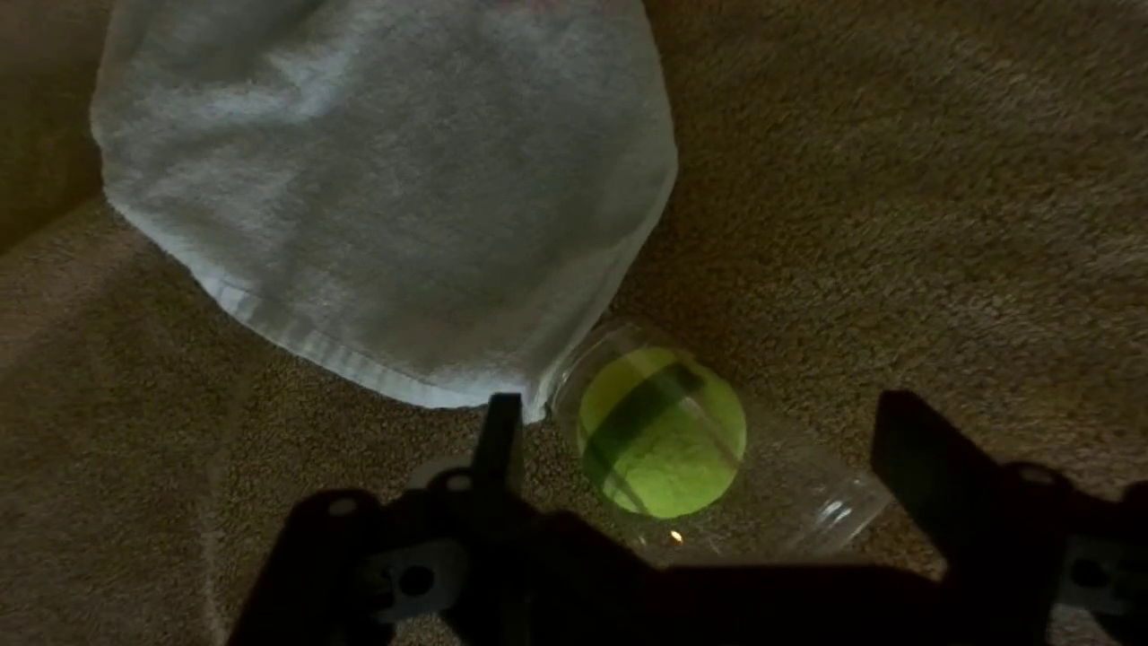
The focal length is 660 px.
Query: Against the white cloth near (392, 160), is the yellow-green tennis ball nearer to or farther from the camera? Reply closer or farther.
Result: closer
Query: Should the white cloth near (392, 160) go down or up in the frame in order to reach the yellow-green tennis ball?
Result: down
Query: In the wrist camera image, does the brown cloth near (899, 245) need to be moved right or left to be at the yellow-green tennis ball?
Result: left
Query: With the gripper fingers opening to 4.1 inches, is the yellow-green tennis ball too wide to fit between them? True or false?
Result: false
